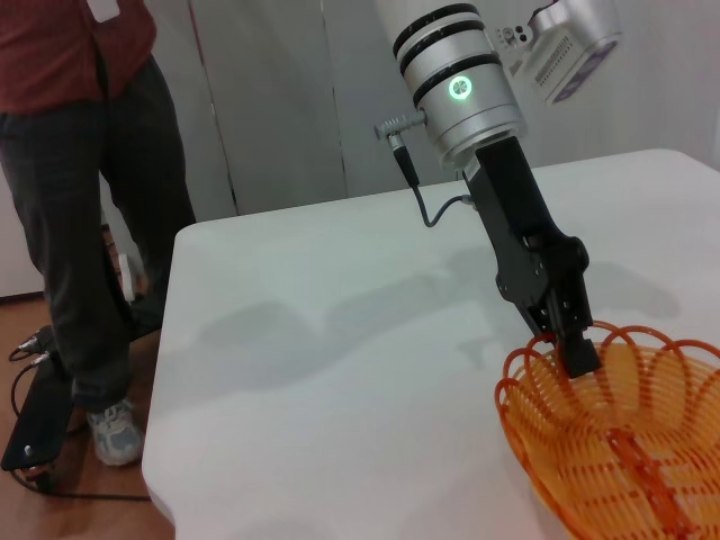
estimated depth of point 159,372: 52 centimeters
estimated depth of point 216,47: 185 centimeters
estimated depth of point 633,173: 80 centimeters
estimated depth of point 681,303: 56 centimeters
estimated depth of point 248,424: 47 centimeters
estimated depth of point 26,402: 164 centimeters
